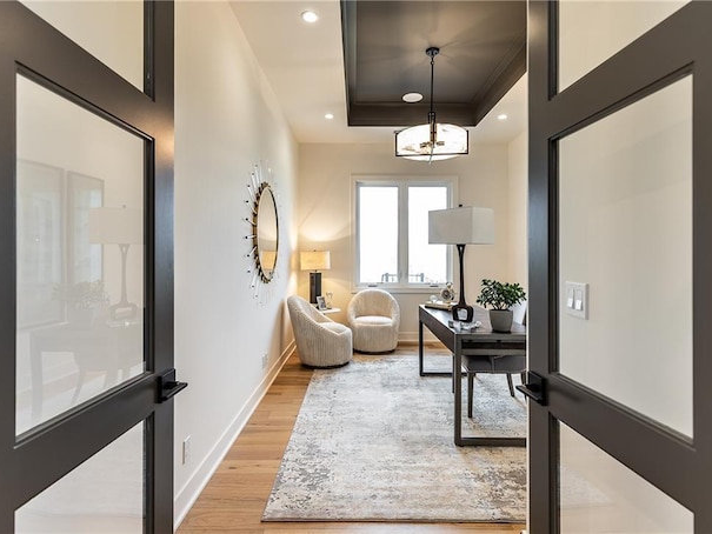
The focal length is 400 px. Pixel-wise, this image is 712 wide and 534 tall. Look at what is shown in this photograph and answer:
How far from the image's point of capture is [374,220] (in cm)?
606

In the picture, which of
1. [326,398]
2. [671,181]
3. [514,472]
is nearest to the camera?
[671,181]

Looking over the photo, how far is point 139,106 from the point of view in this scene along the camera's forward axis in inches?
42.1

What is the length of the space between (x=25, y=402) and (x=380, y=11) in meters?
3.25

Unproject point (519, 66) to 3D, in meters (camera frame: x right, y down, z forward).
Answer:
(1.51, -1.85, 3.66)

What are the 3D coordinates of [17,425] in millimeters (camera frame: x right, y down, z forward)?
(-614, 286, 713)

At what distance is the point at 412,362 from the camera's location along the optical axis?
4720mm

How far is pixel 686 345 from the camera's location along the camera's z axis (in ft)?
2.61

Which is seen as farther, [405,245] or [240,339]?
[405,245]

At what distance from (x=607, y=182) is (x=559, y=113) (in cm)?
24

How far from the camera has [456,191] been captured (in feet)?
19.4

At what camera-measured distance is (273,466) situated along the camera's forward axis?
2338 mm

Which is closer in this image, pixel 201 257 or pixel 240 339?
pixel 201 257

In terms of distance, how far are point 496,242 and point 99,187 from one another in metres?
5.63

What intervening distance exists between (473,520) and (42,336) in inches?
75.2

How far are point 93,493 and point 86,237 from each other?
24.7 inches

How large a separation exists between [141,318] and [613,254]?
1.30 m

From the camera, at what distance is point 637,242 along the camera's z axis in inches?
37.5

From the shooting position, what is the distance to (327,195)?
5.93 metres

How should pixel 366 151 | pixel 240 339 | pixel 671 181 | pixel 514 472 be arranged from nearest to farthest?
pixel 671 181 → pixel 514 472 → pixel 240 339 → pixel 366 151

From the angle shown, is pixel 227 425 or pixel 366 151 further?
pixel 366 151

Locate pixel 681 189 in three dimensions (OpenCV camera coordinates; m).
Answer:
(0.65, -0.15, 0.80)

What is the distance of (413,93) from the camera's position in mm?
4564
